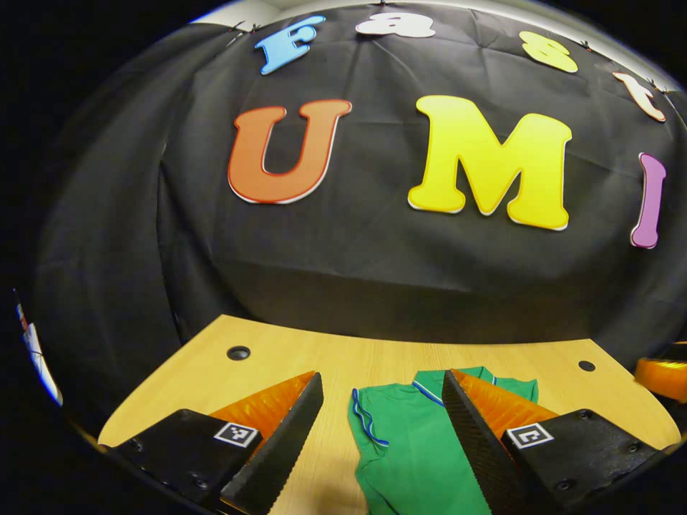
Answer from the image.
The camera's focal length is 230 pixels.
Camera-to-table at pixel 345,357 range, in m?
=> 0.445
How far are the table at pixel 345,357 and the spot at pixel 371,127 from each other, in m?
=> 0.539
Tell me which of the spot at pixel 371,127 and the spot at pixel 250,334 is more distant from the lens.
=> spot at pixel 250,334
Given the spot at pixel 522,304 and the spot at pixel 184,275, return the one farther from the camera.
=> spot at pixel 184,275
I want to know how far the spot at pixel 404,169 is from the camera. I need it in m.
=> 0.393
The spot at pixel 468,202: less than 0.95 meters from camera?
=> yep
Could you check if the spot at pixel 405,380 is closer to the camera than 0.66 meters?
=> yep
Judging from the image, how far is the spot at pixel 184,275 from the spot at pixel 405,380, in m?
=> 0.647
